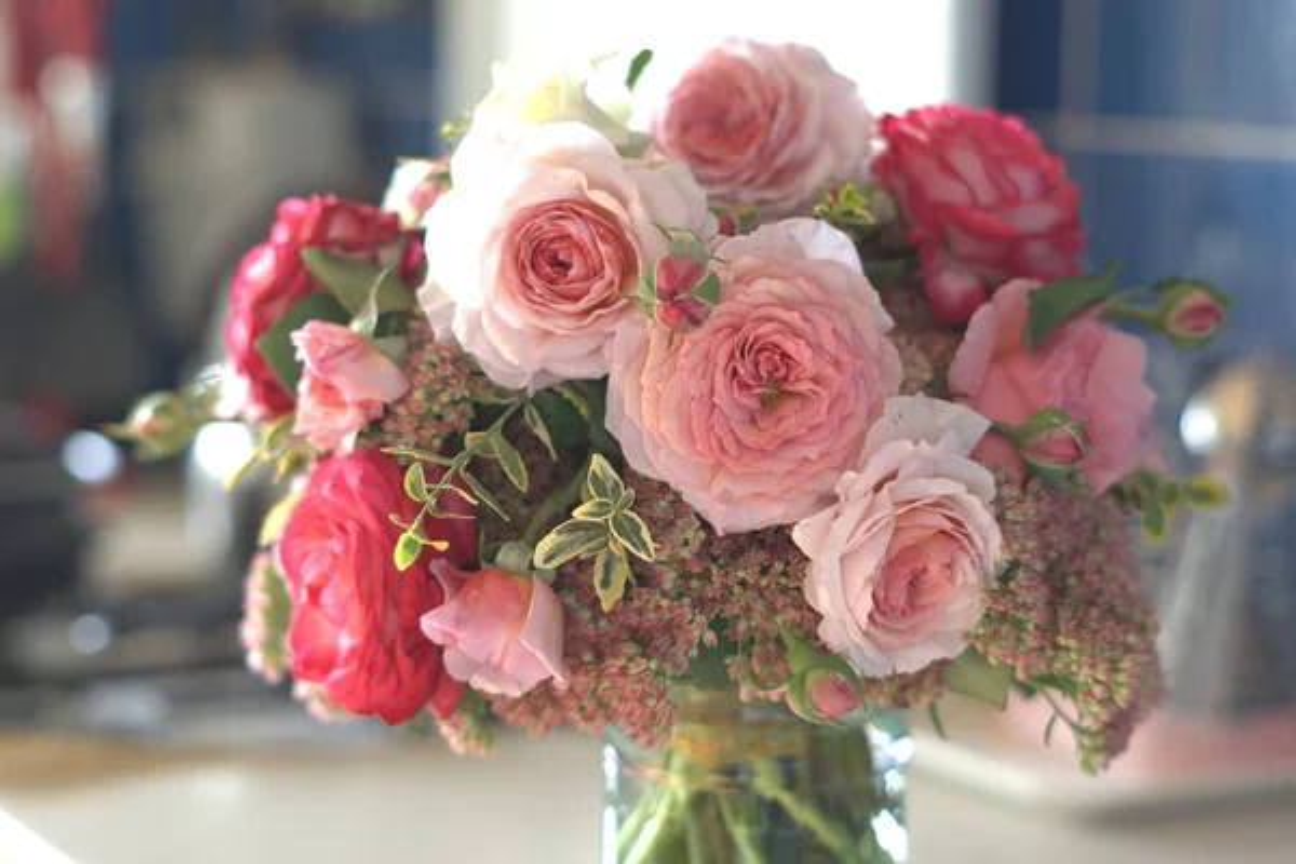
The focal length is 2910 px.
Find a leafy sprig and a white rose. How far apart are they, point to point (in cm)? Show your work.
Leafy sprig: at (601, 532), depth ~ 88.3 cm
White rose: at (906, 543), depth ~ 87.8 cm
Gap across the image ~ 9.2 cm
Depth gap = 88.3 - 87.8 = 0.5 cm
Distance = sqrt(gap across the image**2 + depth gap**2) = sqrt(9.2**2 + 0.5**2) = 9.2 cm
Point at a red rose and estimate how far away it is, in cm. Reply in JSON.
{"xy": [366, 590], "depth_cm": 89.4}
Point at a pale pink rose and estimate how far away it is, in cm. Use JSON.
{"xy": [759, 381], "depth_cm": 86.7}
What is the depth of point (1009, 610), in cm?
88.9
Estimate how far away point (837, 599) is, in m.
0.872
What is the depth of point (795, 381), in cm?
86.7
